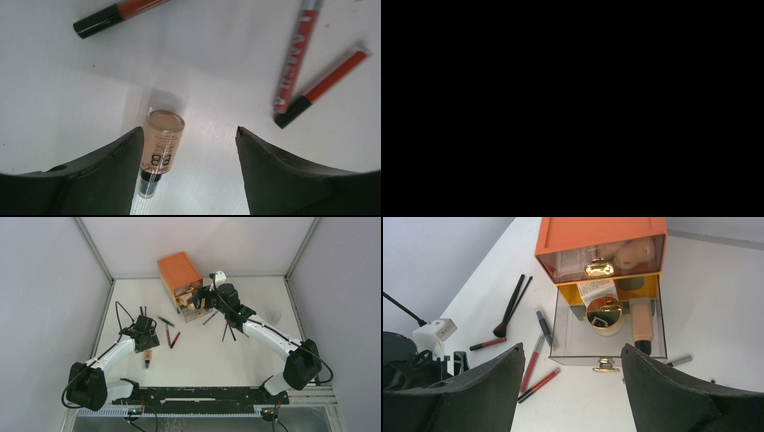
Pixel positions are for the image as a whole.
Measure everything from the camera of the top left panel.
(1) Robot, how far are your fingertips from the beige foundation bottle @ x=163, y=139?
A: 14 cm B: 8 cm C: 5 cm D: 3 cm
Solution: D
